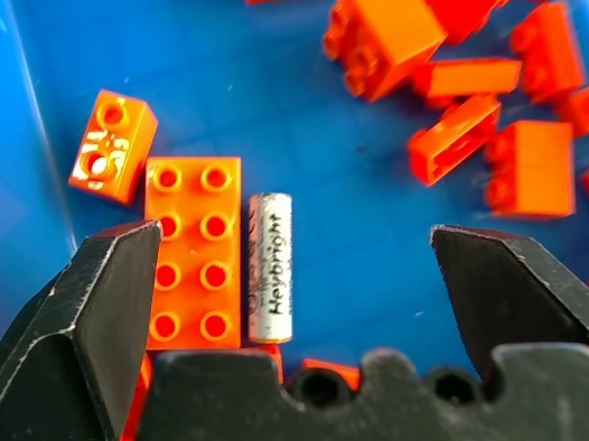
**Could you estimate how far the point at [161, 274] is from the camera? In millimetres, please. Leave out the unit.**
128

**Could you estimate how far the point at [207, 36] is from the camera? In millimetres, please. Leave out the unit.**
154

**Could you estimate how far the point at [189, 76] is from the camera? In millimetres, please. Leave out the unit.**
151

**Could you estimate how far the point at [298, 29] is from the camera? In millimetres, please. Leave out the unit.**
158

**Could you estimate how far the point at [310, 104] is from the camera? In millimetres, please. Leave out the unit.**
154

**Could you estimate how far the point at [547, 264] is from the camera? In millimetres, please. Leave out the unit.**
73

